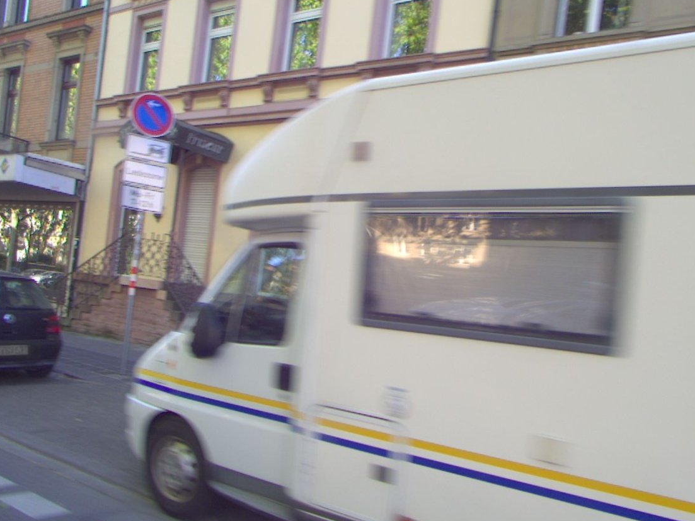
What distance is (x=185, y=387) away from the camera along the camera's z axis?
4.21 metres

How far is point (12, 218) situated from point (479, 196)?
22863mm

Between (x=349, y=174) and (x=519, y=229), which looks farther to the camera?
(x=349, y=174)

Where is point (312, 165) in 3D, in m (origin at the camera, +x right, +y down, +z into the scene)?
(-0.19, -0.50, 3.53)

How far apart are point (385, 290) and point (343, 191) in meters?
0.56

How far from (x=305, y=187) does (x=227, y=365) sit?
1.25 meters

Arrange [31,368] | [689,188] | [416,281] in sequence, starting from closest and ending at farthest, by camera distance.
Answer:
[689,188], [416,281], [31,368]

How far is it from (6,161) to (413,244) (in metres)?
14.9

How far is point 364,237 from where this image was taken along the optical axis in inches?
128

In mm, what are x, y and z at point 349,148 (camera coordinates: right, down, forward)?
(18, -571, 3375)

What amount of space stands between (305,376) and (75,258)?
14515mm

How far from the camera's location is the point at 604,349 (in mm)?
2495

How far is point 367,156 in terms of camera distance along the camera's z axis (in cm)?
324

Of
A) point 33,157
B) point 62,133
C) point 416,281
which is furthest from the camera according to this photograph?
point 62,133

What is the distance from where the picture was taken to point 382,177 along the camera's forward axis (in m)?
3.24

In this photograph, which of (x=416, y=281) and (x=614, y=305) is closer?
(x=614, y=305)

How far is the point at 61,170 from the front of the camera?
1602cm

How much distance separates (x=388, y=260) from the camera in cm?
322

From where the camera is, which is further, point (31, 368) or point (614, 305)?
point (31, 368)

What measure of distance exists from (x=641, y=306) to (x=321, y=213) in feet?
5.60

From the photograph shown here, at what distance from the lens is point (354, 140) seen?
132 inches

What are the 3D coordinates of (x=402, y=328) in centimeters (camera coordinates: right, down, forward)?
(28, 33, 306)

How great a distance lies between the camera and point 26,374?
8.83m
